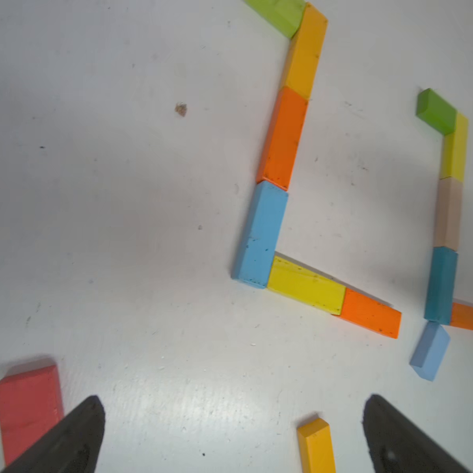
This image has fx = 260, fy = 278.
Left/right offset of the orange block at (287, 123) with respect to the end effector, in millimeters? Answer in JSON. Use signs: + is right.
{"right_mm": 64}
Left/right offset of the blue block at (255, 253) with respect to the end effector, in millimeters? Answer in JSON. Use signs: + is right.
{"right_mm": 32}
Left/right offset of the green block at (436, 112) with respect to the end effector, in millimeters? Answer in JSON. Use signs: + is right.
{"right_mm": 281}
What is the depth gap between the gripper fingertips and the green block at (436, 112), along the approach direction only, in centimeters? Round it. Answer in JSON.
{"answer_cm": 32}
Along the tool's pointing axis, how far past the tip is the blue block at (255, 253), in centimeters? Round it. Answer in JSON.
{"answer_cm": 14}
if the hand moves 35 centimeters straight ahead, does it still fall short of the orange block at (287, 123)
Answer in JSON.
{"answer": false}
